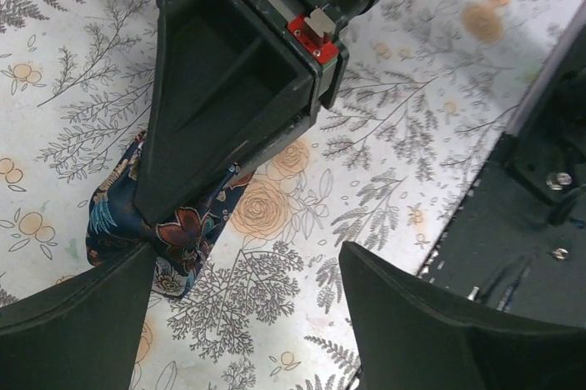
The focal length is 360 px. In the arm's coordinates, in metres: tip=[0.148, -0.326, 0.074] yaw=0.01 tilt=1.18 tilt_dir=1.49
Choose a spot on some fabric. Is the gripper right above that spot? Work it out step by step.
Fabric: at (182, 237)
Going straight down, the gripper lands at: (225, 267)
Gap right in the picture ≈ -0.027 m
Gap up in the picture ≈ 0.001 m
Picture right, in the arm's axes = (cos(yaw), sin(yaw)) = (cos(0.01), sin(0.01)) = (1.000, 0.010)
Picture up, in the arm's axes = (-sin(yaw), cos(yaw)) = (-0.010, 1.000)
Move = gap right · picture right + gap up · picture up = -0.027 · (1.000, 0.010) + 0.001 · (-0.010, 1.000) = (-0.027, 0.001) m
Target = tip + move = (0.148, -0.326) + (-0.027, 0.001) = (0.121, -0.325) m
Length of the move = √((-0.027)² + 0.001²) = 0.027 m
Lined up (within 0.02 m)? 0.027 ≥ 0.02, so no
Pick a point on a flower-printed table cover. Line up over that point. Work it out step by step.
Flower-printed table cover: at (27, 71)
Going straight down, the gripper lands at: (225, 267)
Gap right in the picture ≈ -0.125 m
Gap up in the picture ≈ 0.113 m
Picture right, in the arm's axes = (cos(yaw), sin(yaw)) = (cos(0.01), sin(0.01)) = (1.000, 0.010)
Picture up, in the arm's axes = (-sin(yaw), cos(yaw)) = (-0.010, 1.000)
Move = gap right · picture right + gap up · picture up = -0.125 · (1.000, 0.010) + 0.113 · (-0.010, 1.000) = (-0.126, 0.112) m
Target = tip + move = (0.148, -0.326) + (-0.126, 0.112) = (0.022, -0.214) m
Length of the move = √((-0.126)² + 0.112²) = 0.169 m
Lined up to begin with (within 0.02 m)? 0.169 ≥ 0.02, so no
